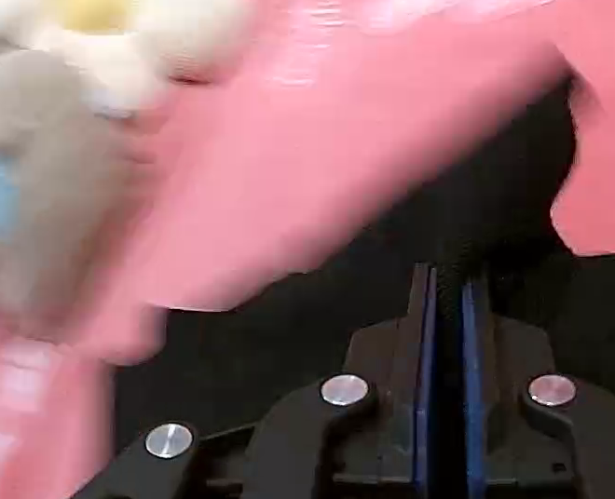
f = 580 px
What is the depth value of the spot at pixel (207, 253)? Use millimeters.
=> 451
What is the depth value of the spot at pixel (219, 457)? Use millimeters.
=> 76
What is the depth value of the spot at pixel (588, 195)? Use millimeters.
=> 286
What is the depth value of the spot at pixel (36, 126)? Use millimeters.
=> 571
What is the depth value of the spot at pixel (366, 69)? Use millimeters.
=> 504
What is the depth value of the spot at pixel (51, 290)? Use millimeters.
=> 576
